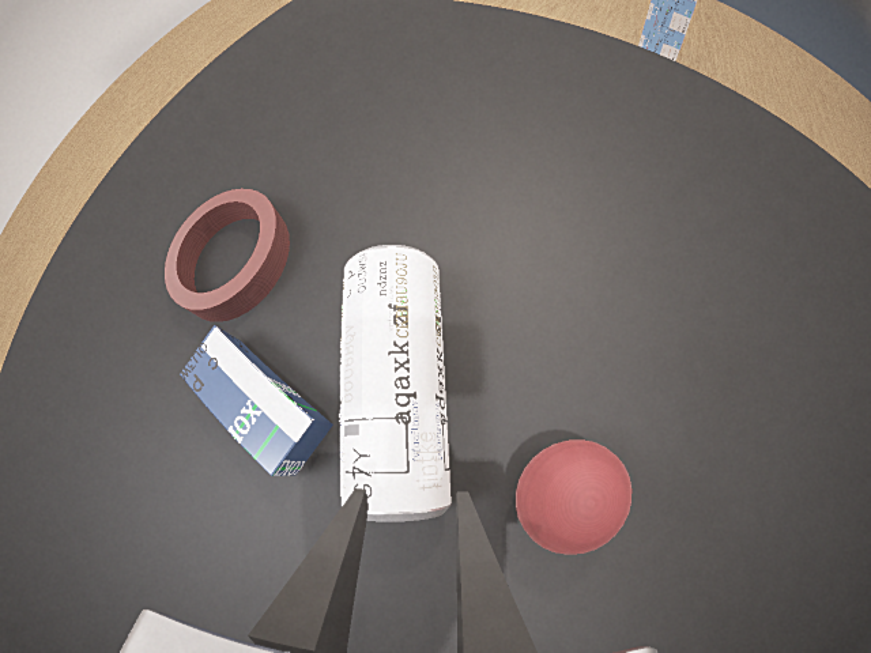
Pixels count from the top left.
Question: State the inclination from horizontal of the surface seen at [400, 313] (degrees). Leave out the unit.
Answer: 21

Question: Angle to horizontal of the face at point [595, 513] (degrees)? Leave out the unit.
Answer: 11

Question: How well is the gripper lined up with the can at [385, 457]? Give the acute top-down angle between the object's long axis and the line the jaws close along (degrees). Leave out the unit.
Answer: 86

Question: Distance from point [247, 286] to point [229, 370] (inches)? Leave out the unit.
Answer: 2.3

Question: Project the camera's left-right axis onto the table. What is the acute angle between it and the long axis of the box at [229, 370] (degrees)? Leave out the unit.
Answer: 36

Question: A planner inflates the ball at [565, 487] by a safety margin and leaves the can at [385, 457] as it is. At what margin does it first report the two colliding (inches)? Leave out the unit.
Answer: 1.2

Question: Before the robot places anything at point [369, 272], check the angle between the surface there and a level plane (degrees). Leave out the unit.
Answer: 14

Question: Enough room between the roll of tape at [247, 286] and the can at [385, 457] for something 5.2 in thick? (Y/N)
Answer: N

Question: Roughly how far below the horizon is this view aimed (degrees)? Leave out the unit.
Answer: 70

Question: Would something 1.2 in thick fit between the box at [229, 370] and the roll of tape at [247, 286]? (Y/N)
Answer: N

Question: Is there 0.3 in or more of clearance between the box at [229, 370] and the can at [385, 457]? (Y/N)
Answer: Y

